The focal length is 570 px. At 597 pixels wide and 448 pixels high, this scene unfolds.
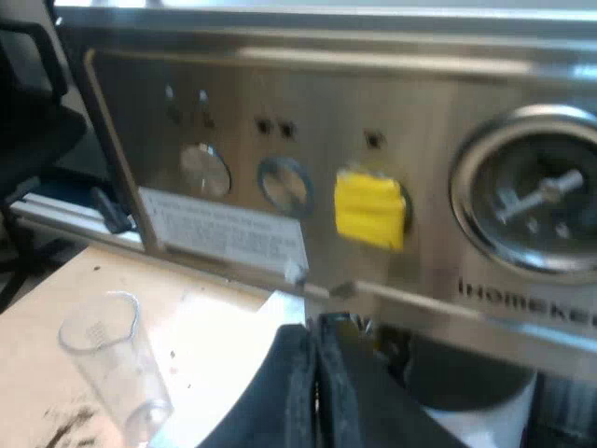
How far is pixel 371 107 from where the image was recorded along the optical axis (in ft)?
0.486

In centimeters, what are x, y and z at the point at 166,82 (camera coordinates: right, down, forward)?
(-4.2, -4.6, 17.3)

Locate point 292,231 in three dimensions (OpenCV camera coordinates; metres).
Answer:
(-0.005, -0.001, 0.186)

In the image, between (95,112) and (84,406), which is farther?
(84,406)

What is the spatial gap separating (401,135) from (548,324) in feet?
0.227

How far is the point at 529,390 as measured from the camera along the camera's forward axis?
0.274m

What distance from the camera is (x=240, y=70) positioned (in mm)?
157

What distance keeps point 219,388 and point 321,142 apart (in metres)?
0.284

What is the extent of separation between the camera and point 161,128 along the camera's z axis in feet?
0.607

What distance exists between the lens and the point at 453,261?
16.5 centimetres

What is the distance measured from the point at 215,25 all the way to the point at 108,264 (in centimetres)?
52.1

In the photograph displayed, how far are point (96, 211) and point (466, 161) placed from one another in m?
0.613

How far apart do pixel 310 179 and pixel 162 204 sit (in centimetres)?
6.5

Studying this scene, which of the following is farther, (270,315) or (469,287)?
(270,315)

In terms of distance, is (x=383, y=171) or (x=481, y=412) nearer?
(x=383, y=171)

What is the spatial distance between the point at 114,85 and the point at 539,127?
0.128 m

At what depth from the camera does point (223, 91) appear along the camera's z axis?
0.538ft

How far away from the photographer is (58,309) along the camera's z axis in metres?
0.580

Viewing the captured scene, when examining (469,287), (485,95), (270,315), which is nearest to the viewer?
(485,95)

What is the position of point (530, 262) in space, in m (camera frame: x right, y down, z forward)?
(0.060, 0.008, 0.154)

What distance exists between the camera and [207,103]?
0.171 meters

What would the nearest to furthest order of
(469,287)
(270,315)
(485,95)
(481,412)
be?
1. (485,95)
2. (469,287)
3. (481,412)
4. (270,315)

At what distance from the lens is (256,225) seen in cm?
19.2
